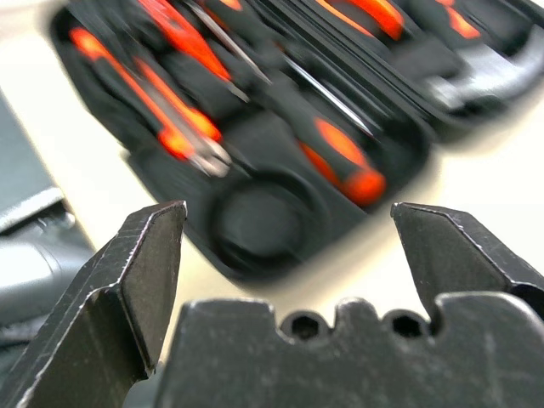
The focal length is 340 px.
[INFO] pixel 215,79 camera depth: 21.5 cm.
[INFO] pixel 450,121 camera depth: 20.0 cm.
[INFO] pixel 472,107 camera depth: 20.6 cm.
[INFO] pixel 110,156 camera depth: 20.7 cm.
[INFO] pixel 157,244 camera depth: 7.4 cm.
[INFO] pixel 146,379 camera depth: 6.6 cm.
